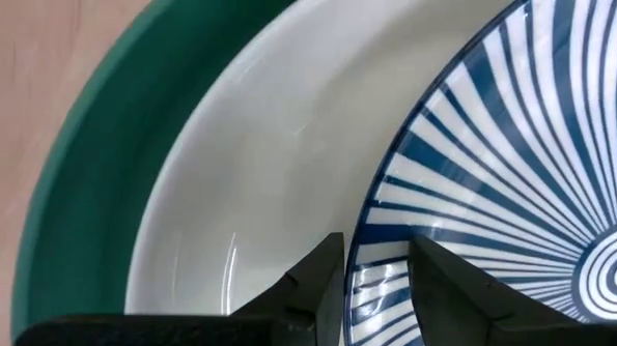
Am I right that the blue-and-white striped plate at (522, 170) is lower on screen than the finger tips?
No.
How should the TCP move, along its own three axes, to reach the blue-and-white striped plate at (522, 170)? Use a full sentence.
In the end effector's own frame, reaching the blue-and-white striped plate at (522, 170) takes a move of 5.1cm to the right, 2.4cm up and 0.9cm forward.
